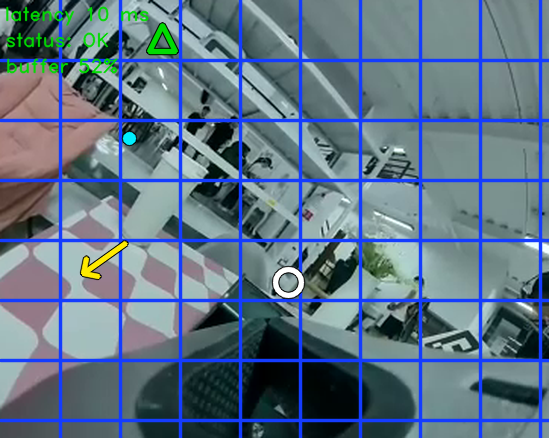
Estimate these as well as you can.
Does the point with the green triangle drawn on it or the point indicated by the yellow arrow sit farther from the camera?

the point with the green triangle drawn on it

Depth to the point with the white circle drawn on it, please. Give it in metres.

1.75 meters

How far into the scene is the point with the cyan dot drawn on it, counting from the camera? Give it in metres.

3.88 meters

